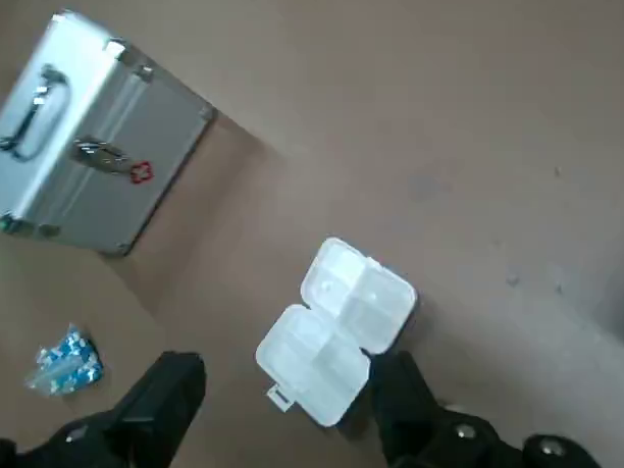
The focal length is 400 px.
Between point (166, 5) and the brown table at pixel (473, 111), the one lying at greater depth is point (166, 5).
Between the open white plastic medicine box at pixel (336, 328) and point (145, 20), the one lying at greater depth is point (145, 20).
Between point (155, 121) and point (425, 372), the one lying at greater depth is point (155, 121).
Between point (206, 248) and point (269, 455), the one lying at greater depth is point (206, 248).
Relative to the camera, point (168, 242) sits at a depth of 21.0 inches.
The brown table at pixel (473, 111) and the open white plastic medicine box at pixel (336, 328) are 10.0 inches apart.
